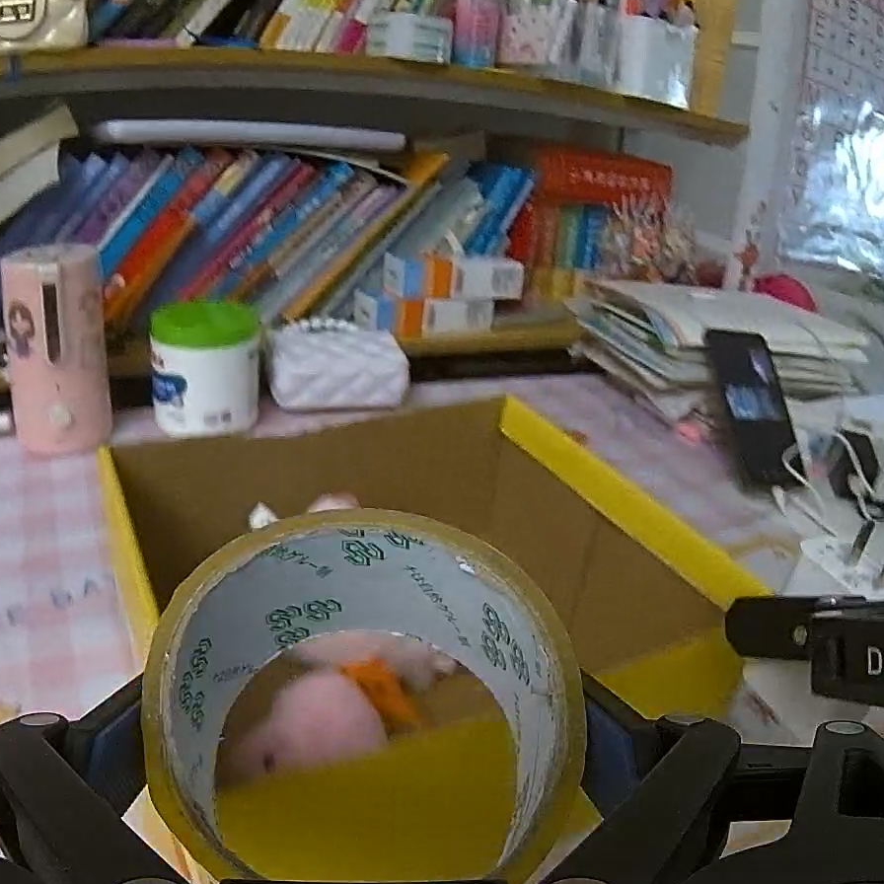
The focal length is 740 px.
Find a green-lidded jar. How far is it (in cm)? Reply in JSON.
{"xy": [206, 366], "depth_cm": 58.3}
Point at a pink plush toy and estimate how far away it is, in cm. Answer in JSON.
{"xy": [310, 726], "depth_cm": 30.1}
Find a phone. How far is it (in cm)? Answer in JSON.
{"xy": [749, 405], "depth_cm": 61.4}
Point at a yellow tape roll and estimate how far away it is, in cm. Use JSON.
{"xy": [522, 642], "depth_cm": 13.1}
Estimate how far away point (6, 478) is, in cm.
54.6
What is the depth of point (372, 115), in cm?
75.0
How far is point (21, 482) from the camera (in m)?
0.54
